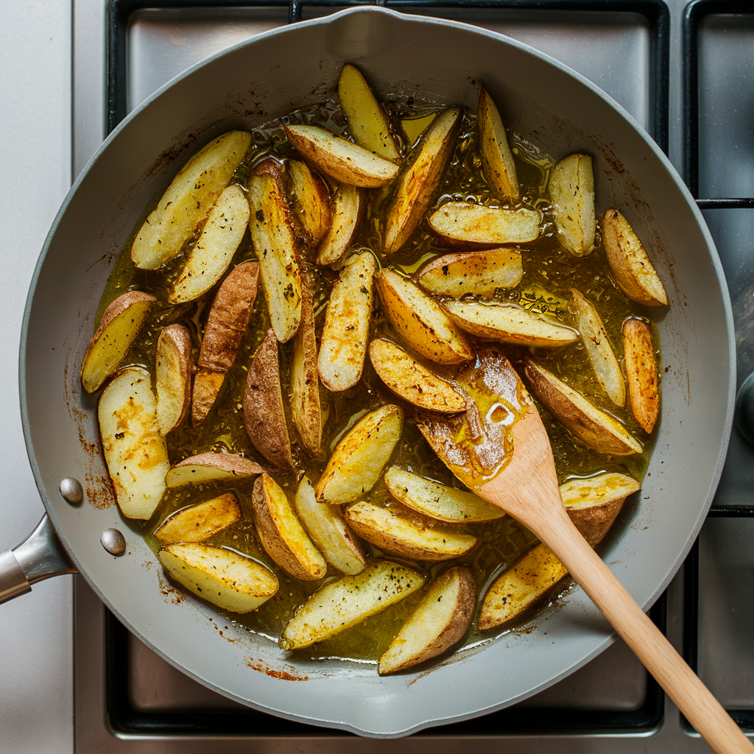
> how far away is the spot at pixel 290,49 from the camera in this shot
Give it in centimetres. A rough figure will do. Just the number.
38
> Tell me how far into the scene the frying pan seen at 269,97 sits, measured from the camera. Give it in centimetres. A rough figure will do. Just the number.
40
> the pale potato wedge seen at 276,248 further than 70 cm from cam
No.
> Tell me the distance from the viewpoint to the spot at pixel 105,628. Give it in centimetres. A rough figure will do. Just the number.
40
